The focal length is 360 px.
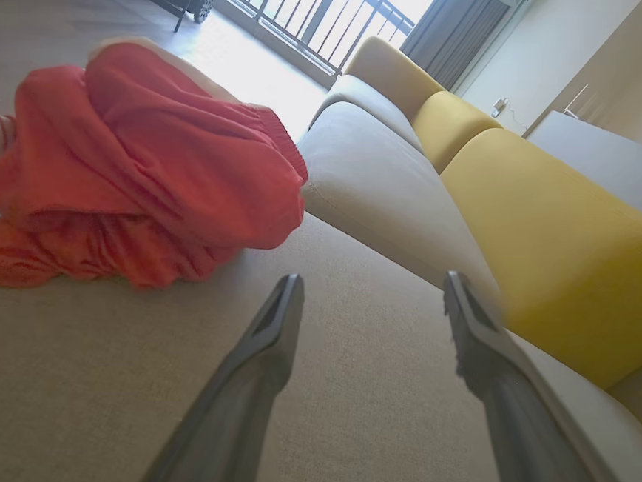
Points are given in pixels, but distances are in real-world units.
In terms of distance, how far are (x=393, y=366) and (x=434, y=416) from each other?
0.056 meters

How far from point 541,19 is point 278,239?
3111 mm

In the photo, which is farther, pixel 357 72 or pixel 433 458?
pixel 357 72

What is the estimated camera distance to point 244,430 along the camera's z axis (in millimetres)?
68

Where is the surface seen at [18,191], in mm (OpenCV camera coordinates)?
(-160, -26, 210)

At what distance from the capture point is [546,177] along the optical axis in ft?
3.311

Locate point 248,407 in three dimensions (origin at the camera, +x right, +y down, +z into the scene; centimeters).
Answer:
(-1.4, 3.2, 7.1)

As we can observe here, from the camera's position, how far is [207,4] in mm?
2730

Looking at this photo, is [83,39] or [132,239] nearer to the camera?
[132,239]

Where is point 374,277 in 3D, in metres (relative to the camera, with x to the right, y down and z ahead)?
(0.067, 0.045, 0.446)

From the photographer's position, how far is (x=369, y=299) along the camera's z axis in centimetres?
39.4

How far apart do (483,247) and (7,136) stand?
3.533ft

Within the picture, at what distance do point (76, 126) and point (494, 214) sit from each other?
1.132m

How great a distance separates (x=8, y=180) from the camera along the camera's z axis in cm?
21.5

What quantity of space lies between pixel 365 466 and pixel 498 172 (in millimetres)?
1235

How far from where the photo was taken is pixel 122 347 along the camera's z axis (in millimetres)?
226

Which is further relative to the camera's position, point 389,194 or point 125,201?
point 389,194

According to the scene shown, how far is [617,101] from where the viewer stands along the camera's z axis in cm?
166.5

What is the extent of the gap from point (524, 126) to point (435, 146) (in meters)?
0.504

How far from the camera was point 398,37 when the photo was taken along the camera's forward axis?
3.627 metres

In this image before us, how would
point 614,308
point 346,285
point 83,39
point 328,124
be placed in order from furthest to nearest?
point 83,39 > point 328,124 > point 614,308 > point 346,285

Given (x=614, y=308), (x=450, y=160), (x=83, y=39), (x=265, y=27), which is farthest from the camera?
(x=265, y=27)

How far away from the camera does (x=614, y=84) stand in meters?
1.635
